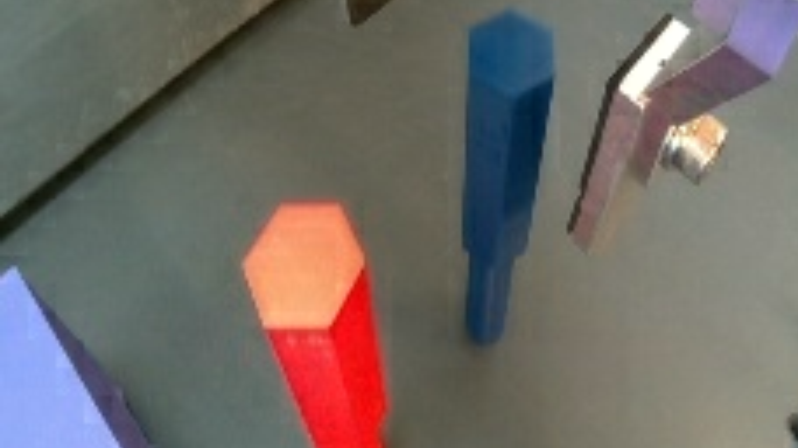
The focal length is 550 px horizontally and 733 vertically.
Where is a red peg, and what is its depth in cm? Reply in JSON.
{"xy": [306, 274], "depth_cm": 9.9}
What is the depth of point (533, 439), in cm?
18.6
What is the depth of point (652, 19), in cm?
28.6
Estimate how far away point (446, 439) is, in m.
0.19
